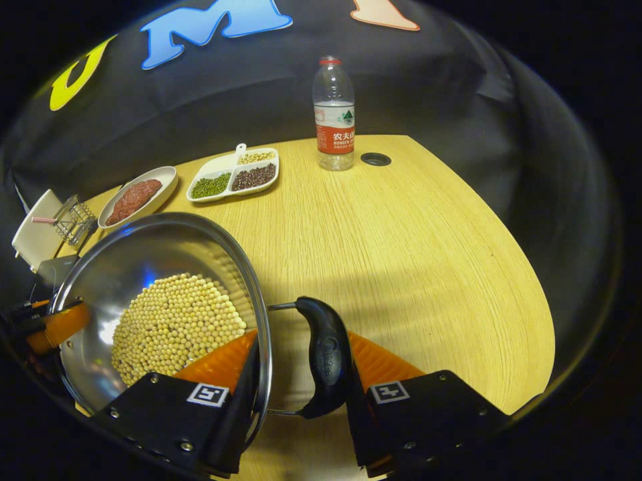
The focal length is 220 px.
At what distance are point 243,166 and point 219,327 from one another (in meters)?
0.305

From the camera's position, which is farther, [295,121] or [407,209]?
[295,121]

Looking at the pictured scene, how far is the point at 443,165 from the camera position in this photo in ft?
1.139

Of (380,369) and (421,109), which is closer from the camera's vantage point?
(380,369)

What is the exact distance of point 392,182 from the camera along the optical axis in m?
0.305

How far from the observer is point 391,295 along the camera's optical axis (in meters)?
0.182

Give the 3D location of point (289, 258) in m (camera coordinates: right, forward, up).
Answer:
(-0.032, 0.220, -0.021)

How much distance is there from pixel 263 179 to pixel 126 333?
0.307 meters

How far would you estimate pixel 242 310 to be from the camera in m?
0.166

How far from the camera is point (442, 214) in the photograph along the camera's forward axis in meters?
0.253

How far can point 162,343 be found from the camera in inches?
5.53

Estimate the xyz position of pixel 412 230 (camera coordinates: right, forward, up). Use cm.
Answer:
(10.8, 23.7, 1.4)

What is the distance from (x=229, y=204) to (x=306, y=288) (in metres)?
0.196

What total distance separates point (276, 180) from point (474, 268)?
31.4cm

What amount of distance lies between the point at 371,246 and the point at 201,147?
47.4cm

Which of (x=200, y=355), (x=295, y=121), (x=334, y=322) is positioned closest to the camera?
(x=334, y=322)

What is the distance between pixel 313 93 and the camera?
0.247 metres

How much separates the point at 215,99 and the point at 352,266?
1.541ft

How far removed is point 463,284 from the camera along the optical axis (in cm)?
18.1

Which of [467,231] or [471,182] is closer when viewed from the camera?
[467,231]

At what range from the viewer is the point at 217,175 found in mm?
341

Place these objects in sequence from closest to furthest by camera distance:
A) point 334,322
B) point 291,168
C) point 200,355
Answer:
point 334,322
point 200,355
point 291,168

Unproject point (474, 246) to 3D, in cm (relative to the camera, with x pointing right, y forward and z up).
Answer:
(18.8, 21.2, -0.6)
